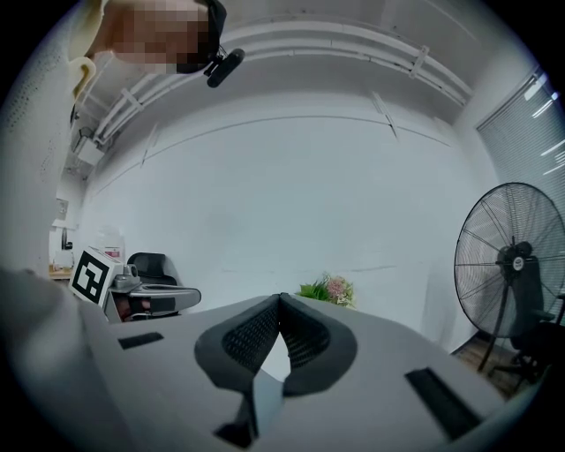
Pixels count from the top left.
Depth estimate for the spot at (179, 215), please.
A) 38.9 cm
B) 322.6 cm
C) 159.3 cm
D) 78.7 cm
D)
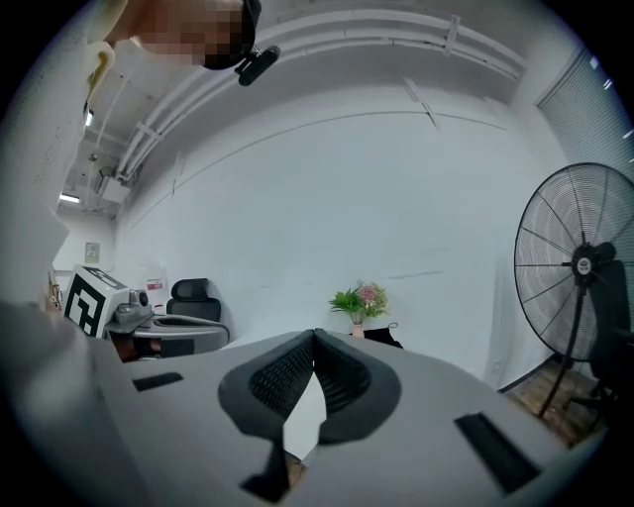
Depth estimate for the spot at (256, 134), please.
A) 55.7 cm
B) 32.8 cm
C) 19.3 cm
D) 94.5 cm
D)
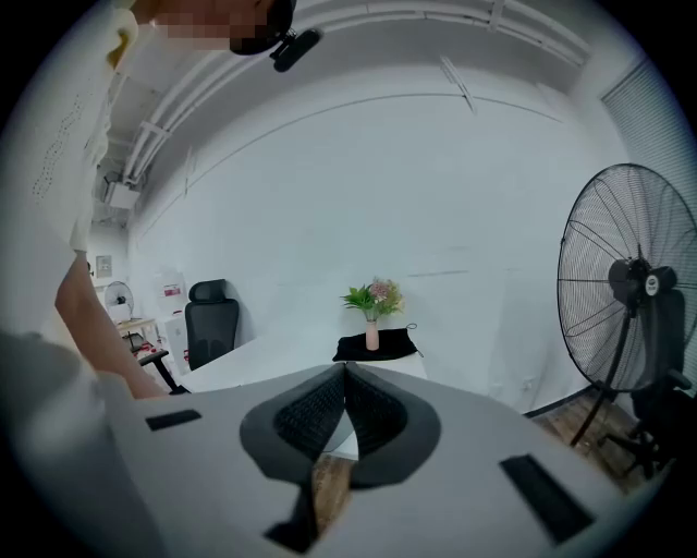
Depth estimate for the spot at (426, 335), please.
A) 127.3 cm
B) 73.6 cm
B)
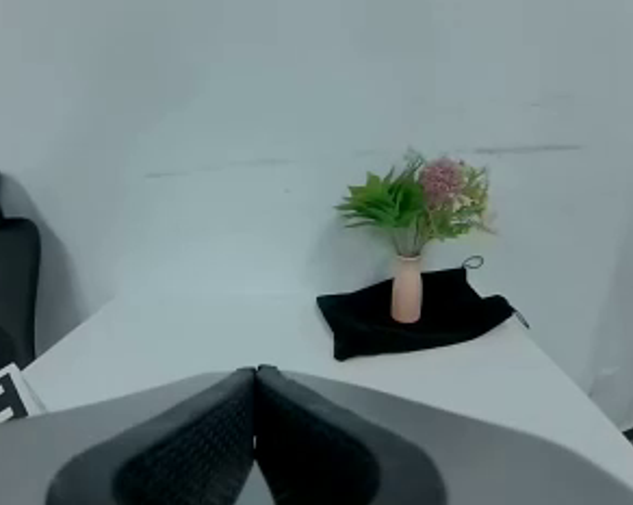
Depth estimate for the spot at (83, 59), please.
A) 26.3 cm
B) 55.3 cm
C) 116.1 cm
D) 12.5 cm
B)
